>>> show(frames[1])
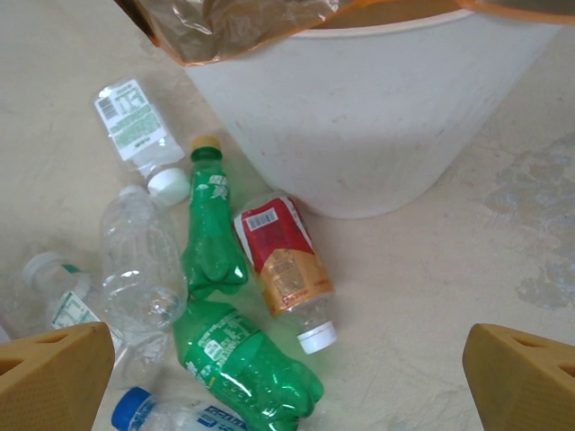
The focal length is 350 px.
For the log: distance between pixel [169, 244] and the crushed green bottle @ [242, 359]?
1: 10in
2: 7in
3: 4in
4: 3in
3: 4in

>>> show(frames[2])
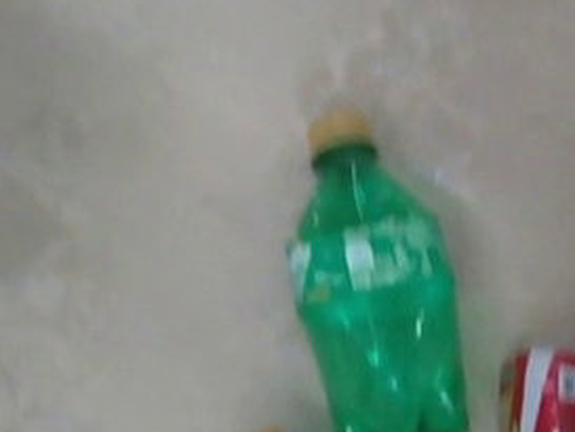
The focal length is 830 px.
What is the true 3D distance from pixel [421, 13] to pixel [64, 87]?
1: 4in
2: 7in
2: 7in

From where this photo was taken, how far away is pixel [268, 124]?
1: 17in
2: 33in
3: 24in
1: 17in

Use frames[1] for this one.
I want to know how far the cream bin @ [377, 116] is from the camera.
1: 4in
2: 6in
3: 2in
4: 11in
2: 6in

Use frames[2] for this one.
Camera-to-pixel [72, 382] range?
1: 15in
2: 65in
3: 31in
1: 15in

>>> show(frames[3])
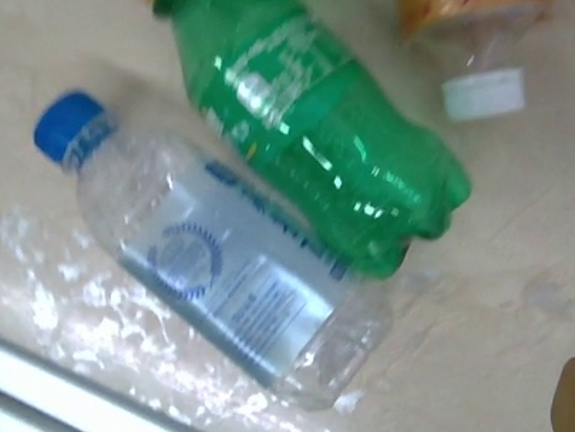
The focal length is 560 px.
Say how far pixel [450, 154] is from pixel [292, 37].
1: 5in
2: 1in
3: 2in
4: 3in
4: 3in

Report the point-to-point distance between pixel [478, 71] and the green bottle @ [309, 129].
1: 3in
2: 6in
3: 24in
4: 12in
1: 3in

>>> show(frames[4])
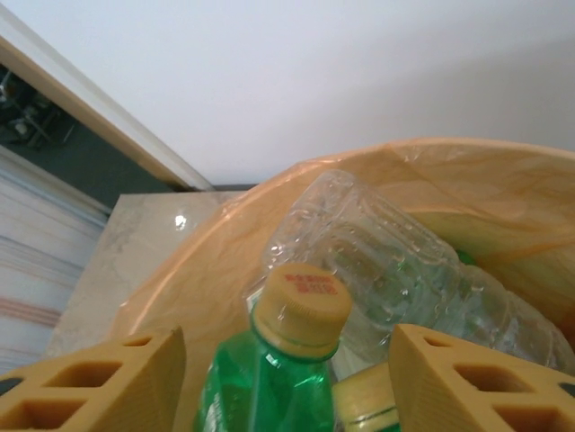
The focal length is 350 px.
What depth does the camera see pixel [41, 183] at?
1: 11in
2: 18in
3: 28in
3: 28in

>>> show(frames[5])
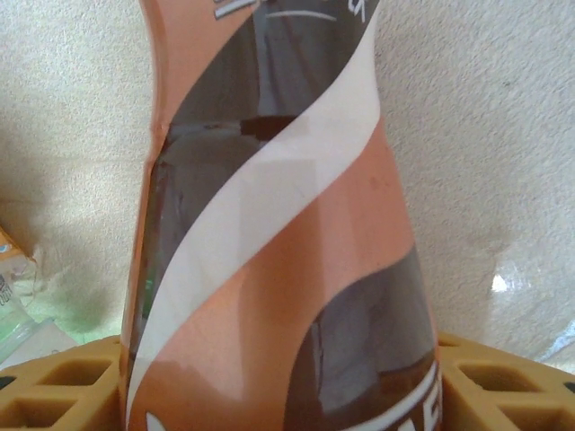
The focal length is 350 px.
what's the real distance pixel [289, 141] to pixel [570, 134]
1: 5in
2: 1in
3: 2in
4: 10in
3: 2in

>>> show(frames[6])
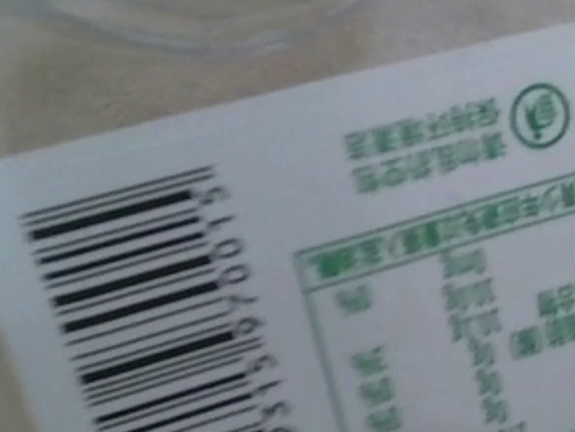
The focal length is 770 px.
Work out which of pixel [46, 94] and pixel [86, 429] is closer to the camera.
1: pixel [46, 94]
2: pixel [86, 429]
2: pixel [86, 429]

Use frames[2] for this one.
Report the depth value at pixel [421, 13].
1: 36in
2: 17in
2: 17in

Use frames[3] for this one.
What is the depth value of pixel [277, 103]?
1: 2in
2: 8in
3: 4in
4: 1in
2: 8in

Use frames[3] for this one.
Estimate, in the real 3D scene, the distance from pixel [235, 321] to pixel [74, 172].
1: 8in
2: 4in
2: 4in

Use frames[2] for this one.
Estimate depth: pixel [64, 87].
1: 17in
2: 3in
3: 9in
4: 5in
1: 17in

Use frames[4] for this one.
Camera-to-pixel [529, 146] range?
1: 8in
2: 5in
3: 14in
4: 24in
2: 5in

